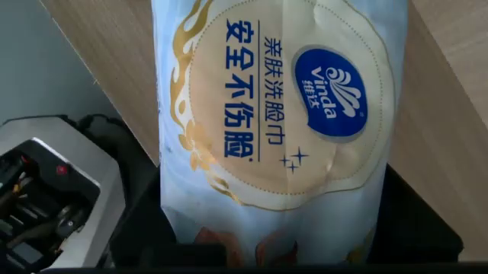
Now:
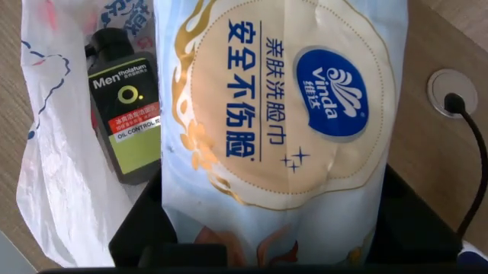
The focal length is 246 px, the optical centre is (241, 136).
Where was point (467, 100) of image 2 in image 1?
out of view
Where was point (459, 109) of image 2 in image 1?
out of view
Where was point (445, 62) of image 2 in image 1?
out of view
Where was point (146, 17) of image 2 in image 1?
out of view
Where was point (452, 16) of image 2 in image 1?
out of view
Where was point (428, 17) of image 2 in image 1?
out of view
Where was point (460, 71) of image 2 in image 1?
out of view
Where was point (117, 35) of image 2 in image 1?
out of view
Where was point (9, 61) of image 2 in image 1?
out of view
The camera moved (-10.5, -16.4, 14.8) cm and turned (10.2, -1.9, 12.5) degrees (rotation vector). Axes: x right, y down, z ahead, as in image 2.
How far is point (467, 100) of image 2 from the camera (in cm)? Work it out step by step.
Same point in image 1: out of view, so can't triangulate
Depth by eye ≈ 26.2 cm
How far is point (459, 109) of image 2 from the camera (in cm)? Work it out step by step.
Same point in image 1: out of view, so can't triangulate
Depth by eye ≈ 25.6 cm
